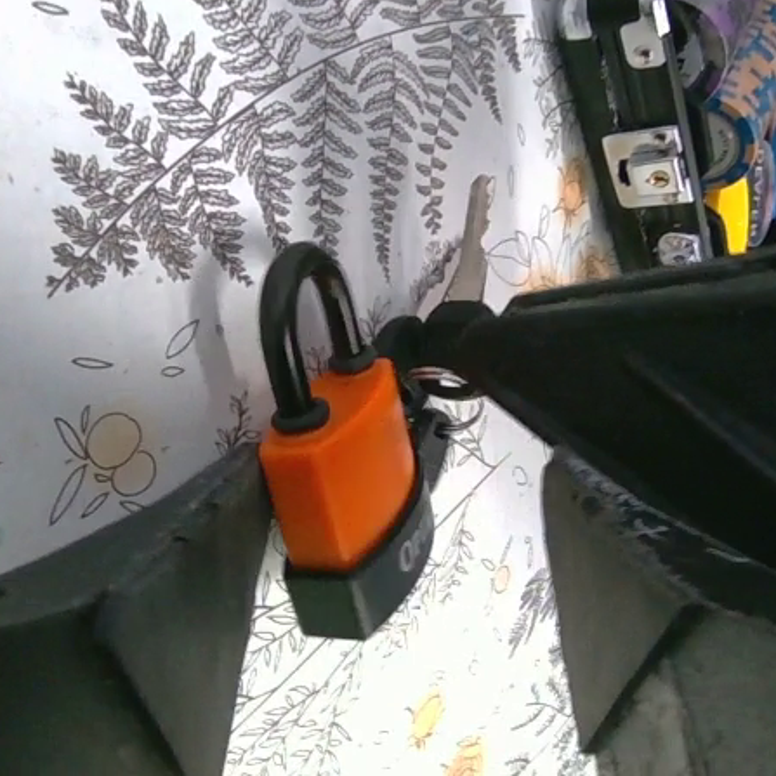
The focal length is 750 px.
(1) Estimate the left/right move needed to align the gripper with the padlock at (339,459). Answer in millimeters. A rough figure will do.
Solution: 11 millimeters left
